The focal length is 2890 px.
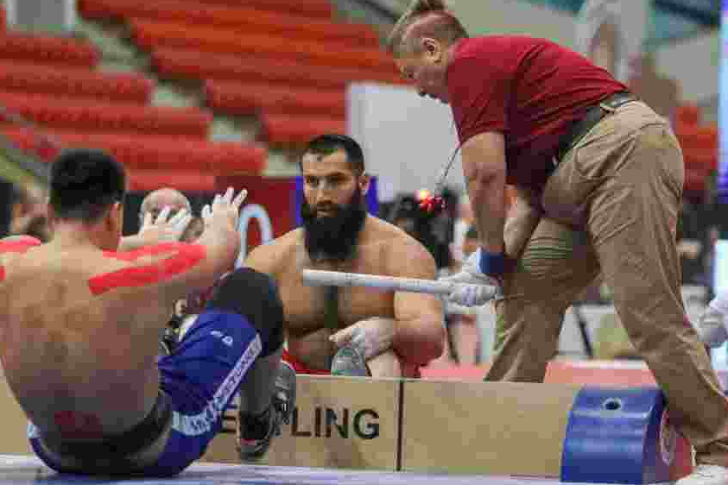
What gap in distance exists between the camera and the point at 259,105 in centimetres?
3184

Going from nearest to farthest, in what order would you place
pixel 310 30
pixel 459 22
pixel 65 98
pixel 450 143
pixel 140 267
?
1. pixel 140 267
2. pixel 459 22
3. pixel 450 143
4. pixel 65 98
5. pixel 310 30

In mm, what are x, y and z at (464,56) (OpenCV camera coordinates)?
(275, -511, 7928)

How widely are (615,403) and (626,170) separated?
0.72 m

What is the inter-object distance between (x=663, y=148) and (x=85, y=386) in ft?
5.99

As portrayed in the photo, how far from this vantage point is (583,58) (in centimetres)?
824

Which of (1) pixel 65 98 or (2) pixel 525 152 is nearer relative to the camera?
(2) pixel 525 152

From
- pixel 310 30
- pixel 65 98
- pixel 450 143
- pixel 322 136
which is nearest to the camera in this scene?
pixel 322 136

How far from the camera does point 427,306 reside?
1001cm

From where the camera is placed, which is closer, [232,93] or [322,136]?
[322,136]

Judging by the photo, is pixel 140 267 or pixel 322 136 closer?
pixel 140 267

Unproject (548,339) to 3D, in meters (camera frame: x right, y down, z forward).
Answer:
(0.54, 0.29, 8.50)

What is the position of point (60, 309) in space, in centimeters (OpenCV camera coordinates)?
(-74, 16, 701)

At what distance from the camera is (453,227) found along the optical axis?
73.7 ft

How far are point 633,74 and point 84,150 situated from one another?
24.1 meters

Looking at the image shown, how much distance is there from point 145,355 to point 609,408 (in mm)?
1646

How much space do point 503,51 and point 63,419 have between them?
66.2 inches

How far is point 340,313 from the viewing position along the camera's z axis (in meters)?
10.2

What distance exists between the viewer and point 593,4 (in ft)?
89.3

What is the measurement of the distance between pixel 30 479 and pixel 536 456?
1.79 m

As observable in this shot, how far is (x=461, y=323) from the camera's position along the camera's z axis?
23224 mm

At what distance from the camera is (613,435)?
792 cm

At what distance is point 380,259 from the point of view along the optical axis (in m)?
10.2
